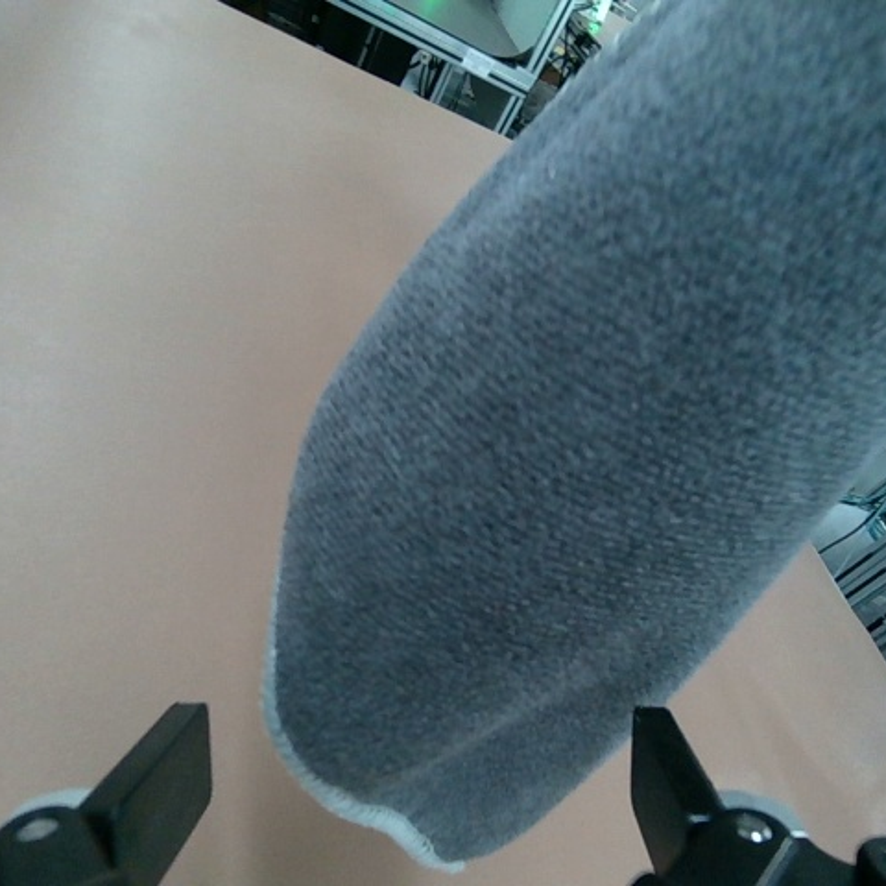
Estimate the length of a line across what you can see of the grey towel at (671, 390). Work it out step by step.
Actual span: about 9.6 cm
Edge pixels: (454, 214), (823, 513)
Span in pixels = sqrt((823 - 454)^2 + (513 - 214)^2) = 475 px
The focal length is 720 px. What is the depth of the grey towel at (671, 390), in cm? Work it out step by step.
Distance = focal length * actual span / span in pixels = 720 * 9.6 / 475 = 14.6 cm
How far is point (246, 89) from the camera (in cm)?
107.8
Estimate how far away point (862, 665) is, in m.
0.79
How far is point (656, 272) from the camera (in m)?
0.12
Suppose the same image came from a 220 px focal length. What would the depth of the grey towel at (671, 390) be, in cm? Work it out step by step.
Distance = focal length * actual span / span in pixels = 220 * 9.6 / 475 = 4.4 cm
